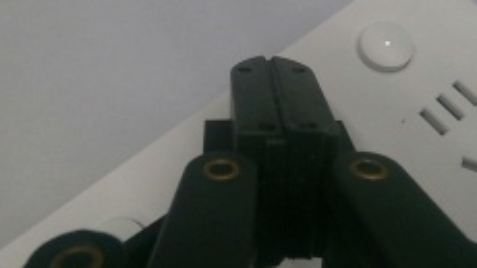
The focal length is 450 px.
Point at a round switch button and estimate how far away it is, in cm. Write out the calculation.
Pixel: (386, 48)
Edge pixels: (359, 46), (413, 46)
Size in the image = 413 - 359 = 54 px
Actual size ≈ 1.4 cm
Distance from the camera = focal length × actual size / size in the image = 450 × 1.4 / 54 = 11.7 cm
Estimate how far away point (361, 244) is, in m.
0.06
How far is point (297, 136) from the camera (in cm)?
7.5
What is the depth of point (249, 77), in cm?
9.7
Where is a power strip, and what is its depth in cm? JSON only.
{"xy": [451, 100], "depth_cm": 11.3}
